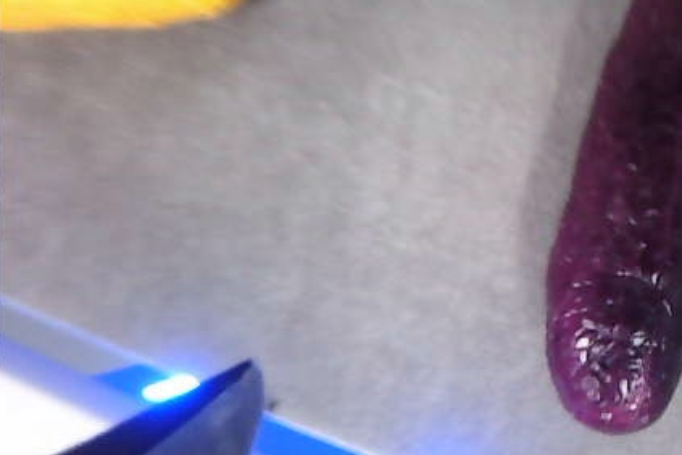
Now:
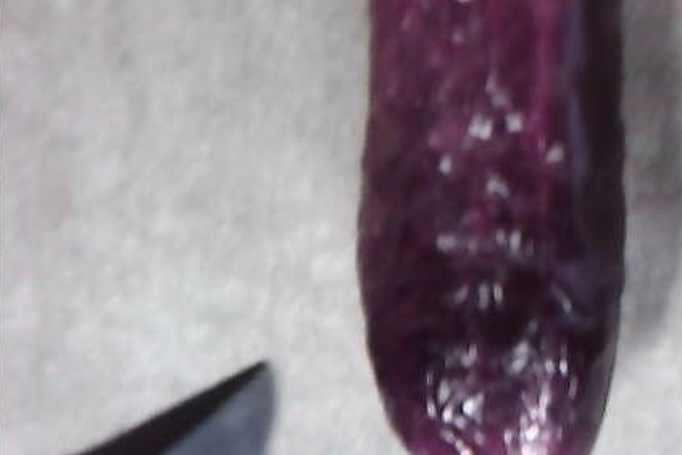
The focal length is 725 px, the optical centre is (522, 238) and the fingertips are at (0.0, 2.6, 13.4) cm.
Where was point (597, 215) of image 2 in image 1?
out of view
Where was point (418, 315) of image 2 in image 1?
[585, 307]
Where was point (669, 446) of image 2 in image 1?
out of view
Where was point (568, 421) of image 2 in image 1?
[660, 379]
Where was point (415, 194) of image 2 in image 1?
[593, 242]
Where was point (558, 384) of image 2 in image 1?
[658, 357]
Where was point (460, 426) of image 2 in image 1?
[598, 374]
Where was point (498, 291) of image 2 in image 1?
[633, 299]
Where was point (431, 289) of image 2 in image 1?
[595, 292]
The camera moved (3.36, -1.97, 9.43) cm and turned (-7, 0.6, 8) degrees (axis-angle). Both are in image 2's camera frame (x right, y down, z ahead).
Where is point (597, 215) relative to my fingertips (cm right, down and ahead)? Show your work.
Match in image 1: out of view, so can't triangulate
Depth by eye ≈ 11.9 cm
Right of the camera = (x - centre x) * depth / focal length = (597 - 522) * 11.9 / 725 = 1.2 cm
Down from the camera = (y - centre y) * depth / focal length = (215 - 238) * 11.9 / 725 = -0.4 cm
Offset = (right, down, depth) - fingertips = (1.2, -0.4, 11.9) - (0.0, 2.6, 13.4) = (1.2, -3.0, -1.5) cm
Is that point where the fingertips would close? no
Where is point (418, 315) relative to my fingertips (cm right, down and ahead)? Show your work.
Match in image 1: (585, 307)
Lens distortion: small
With the camera's turn undone = (585, 307) rotated by (7, -0.6, -8) degrees = (580, 210)
Disparity in x = 580 - 418 = 162 px
Pixels from centre = 580 - 522 = 58 px
Depth = (focal length * move right - pixels from centre * move ahead) / disparity = (725 * 3.36 - 58 * 9.43) / 162 = (2436 - 546.94) / 162 = 1889.06 / 162 = 11.7 cm
Right of the camera = (x - centre x) * depth / focal length = (418 - 522) * 11.7 / 725 = -1.7 cm
Down from the camera = (y - centre y) * depth / focal length = (315 - 238) * 11.7 / 725 = 1.2 cm
Offset = (right, down, depth) - fingertips = (-1.7, 1.2, 11.7) - (0.0, 2.6, 13.4) = (-1.7, -1.4, -1.7) cm
Is that point where the fingertips would close? no
